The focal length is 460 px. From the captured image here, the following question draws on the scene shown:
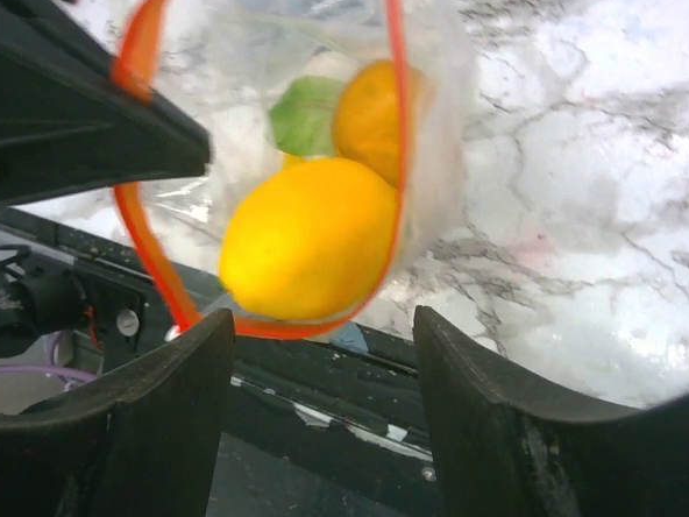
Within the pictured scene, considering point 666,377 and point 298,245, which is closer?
point 298,245

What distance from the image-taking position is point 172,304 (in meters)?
0.216

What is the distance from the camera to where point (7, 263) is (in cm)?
51.7

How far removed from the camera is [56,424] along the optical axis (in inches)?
2.33

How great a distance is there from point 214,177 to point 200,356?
0.340 meters

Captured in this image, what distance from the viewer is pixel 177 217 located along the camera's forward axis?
449 mm

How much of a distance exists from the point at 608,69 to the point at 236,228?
270 mm

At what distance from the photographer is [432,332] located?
0.399 ft

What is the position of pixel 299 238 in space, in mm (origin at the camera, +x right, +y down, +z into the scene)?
(-17, -8, 173)

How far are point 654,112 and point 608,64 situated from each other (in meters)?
0.043

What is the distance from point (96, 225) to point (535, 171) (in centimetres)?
44.2

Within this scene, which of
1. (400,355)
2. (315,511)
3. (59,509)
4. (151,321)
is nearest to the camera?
(59,509)

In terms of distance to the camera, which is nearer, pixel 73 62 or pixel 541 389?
pixel 541 389

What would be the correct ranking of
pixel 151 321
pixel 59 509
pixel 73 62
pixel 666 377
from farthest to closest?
pixel 151 321, pixel 666 377, pixel 73 62, pixel 59 509

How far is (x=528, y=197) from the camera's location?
1.074 feet

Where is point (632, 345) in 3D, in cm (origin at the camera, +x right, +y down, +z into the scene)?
(19.9, 6.0, 31.4)

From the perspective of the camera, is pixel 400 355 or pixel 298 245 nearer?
pixel 298 245

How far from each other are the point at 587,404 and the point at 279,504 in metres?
0.444

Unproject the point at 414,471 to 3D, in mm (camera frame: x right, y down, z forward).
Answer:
(59, 179, 384)

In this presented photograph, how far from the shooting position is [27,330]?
0.428m

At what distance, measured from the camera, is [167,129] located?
16.3 centimetres

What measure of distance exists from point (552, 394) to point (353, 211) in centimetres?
11.6

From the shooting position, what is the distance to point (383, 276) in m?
0.189
